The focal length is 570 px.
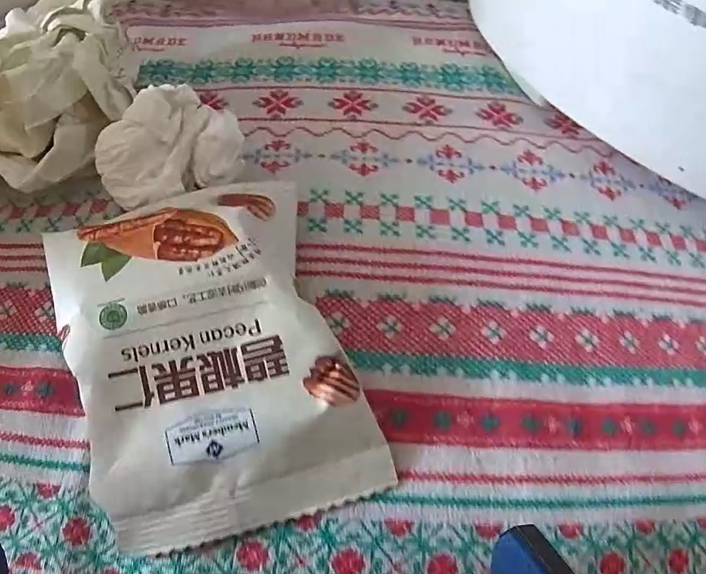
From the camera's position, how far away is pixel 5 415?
0.134m

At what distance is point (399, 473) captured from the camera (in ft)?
0.439

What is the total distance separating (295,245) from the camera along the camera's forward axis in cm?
16.0

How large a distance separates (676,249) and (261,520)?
0.537 ft

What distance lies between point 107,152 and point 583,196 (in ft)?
0.522

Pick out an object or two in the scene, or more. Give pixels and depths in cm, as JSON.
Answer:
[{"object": "white pecan packet", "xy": [214, 365], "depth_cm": 13.1}, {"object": "white cooker pot", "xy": [679, 32], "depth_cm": 14.4}, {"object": "small tissue ball", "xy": [168, 144], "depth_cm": 16.6}, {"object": "larger crumpled paper", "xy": [44, 101], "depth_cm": 16.4}]

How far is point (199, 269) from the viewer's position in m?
0.138

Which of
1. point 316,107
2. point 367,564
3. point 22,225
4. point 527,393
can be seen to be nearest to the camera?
point 367,564

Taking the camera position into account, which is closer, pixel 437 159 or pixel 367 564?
pixel 367 564

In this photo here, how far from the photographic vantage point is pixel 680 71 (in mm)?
153

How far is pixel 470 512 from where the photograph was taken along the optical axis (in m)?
0.129

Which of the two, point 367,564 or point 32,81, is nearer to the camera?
point 367,564

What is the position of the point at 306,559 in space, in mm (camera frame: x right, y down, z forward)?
(-9, 61, 120)

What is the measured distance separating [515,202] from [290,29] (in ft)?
0.440

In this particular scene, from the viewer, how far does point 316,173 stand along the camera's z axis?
7.55 inches

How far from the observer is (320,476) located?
0.128 metres

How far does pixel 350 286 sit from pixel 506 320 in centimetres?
4.6

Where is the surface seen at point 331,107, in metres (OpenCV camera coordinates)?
(-0.006, -0.068, 0.214)
